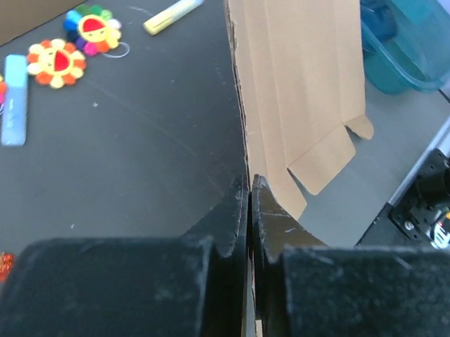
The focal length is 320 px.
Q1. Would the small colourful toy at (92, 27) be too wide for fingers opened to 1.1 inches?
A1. Yep

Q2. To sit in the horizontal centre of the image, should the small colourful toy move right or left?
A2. Right

